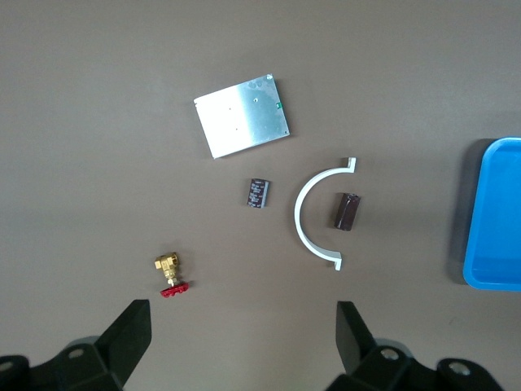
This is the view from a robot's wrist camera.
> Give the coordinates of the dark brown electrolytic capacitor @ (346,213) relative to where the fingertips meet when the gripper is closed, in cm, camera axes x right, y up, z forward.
(15.2, 3.7, 37.2)
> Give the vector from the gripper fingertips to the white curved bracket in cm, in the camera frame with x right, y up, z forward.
(13.1, -3.9, 39.2)
